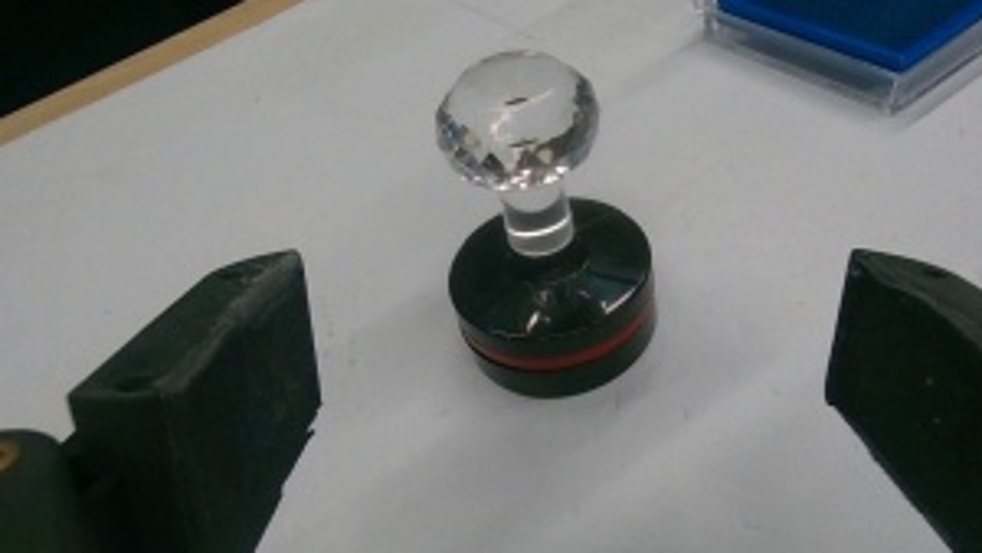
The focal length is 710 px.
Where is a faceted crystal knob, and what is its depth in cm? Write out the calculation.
Position in the image: (518, 109)
Opposite edges: (479, 185), (595, 100)
Size in pixels = √((595 - 479)² + (185 - 100)²) = 144 px
Actual size ≈ 3.0 cm
Distance = focal length · actual size / size in pixels = 710 · 3.0 / 144 = 14.8 cm
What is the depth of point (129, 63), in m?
0.431
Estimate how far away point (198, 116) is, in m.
0.326
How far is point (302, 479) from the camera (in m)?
0.182
